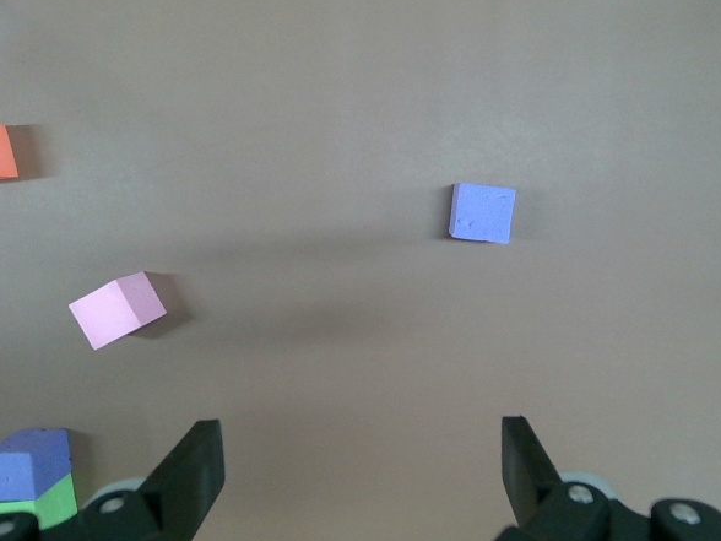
In this image, the loose purple block sits on the gripper's right.
On the wrist cam picture, the loose purple block is away from where the fingers aim, vertically, by 2.4 inches up.
Projected onto the approach axis, the distance from the fingertips to the loose purple block comes to 13.7 inches.
